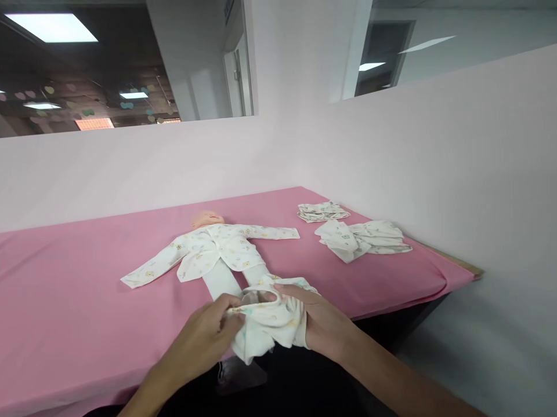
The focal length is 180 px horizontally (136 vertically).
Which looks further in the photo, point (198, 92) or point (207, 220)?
point (198, 92)

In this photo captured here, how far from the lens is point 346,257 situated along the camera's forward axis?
1.758ft

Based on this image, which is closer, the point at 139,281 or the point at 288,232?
the point at 139,281

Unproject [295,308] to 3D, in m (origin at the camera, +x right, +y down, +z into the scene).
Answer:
(0.021, 0.189, 0.275)

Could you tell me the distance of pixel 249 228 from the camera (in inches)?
22.02

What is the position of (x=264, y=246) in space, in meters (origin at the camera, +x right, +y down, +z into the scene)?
(-0.043, 0.152, 0.556)

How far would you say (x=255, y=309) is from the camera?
264mm

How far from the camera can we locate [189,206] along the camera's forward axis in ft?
2.619

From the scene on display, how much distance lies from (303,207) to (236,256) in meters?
0.410

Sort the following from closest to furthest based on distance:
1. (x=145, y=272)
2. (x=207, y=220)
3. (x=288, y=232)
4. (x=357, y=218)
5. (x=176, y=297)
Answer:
(x=176, y=297) → (x=145, y=272) → (x=207, y=220) → (x=288, y=232) → (x=357, y=218)

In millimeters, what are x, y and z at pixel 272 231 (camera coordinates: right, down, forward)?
(-23, 96, 590)

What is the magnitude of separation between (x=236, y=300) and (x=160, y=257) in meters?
0.316

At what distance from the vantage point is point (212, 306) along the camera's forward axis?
24.6 centimetres

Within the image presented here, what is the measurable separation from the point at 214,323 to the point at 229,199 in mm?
710

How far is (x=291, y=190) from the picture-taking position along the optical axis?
1028mm

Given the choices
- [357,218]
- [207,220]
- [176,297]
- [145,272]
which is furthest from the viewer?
[357,218]

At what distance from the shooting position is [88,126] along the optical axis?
6.225m

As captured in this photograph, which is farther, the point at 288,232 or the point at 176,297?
the point at 288,232

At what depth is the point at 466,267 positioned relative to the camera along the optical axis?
1.792 feet

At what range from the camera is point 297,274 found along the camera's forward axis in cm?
46.9

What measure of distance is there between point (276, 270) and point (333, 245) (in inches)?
7.68

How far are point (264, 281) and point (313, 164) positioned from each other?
2.900 feet

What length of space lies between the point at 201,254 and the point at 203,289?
10.2 cm
